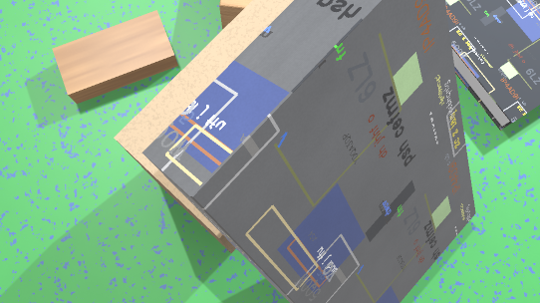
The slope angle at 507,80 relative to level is 0°.
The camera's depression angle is 77°.
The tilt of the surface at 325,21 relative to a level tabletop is 30°.
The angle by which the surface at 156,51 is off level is 0°.
